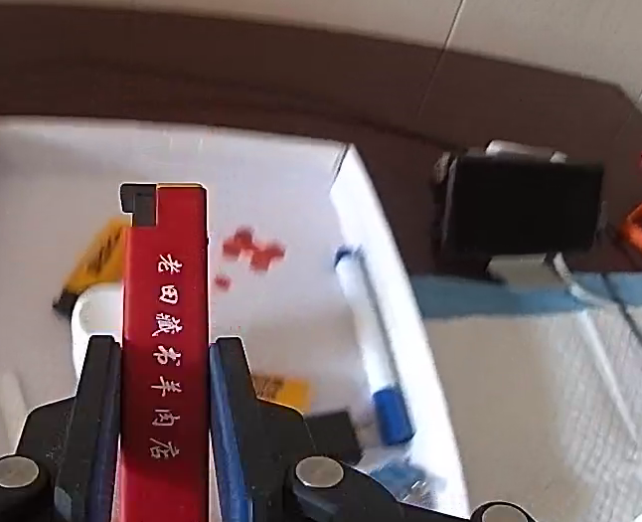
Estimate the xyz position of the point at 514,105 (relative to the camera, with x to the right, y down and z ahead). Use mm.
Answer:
(220, -163, 643)

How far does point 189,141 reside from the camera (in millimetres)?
392

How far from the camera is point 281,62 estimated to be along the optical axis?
558 millimetres

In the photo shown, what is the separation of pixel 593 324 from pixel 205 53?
40.7 centimetres

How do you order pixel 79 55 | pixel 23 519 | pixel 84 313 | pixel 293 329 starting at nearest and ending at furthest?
pixel 23 519
pixel 84 313
pixel 293 329
pixel 79 55

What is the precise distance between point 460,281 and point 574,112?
38.1cm

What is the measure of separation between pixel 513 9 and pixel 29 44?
572mm

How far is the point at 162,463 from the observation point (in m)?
0.104

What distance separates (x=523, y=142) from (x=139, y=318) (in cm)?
54.7

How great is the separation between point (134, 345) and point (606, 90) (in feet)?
2.730

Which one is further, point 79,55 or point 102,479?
point 79,55

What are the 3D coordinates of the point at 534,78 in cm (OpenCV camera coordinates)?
(27.6, -21.6, 71.4)

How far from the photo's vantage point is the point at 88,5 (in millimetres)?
542

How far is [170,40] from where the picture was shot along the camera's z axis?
53.2 centimetres

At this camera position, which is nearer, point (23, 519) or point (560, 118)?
point (23, 519)

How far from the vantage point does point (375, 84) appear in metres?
0.580

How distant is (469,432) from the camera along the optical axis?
0.348 metres

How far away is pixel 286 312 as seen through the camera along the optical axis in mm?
362

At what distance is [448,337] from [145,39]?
1.232 ft

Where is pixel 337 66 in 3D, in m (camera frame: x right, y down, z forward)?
(0.021, -0.189, 0.585)

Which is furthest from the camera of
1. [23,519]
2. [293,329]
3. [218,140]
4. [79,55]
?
[79,55]

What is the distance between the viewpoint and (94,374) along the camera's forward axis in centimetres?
9.6
